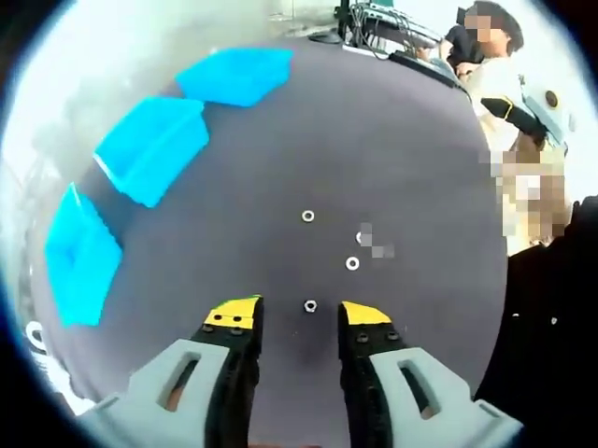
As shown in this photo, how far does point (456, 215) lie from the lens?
0.169m

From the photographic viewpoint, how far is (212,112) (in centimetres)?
23.1

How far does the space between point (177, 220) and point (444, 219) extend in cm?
26.0

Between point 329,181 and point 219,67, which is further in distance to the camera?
point 219,67

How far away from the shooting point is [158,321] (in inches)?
4.59

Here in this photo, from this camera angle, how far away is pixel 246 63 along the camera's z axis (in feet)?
0.875

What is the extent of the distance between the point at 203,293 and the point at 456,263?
226 mm

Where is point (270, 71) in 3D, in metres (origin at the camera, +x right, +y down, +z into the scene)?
(-0.048, -0.207, 0.225)

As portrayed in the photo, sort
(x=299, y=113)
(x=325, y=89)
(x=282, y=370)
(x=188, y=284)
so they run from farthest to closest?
(x=325, y=89), (x=299, y=113), (x=188, y=284), (x=282, y=370)

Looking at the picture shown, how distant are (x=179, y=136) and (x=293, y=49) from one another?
0.407m

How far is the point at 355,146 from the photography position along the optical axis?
0.202 m

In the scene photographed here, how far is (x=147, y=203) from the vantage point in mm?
156

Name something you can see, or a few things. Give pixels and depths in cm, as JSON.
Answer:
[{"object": "small nut", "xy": [310, 305], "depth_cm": 13.3}, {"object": "washer", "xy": [352, 263], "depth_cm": 14.7}, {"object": "dark table", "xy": [392, 159], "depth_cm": 19.6}]

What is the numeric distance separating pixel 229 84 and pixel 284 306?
26.0 cm

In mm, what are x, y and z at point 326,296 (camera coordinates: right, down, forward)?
(16, 58, 136)

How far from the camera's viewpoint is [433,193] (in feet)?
0.587

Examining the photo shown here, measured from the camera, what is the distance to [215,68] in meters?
0.266

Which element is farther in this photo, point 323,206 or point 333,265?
point 323,206
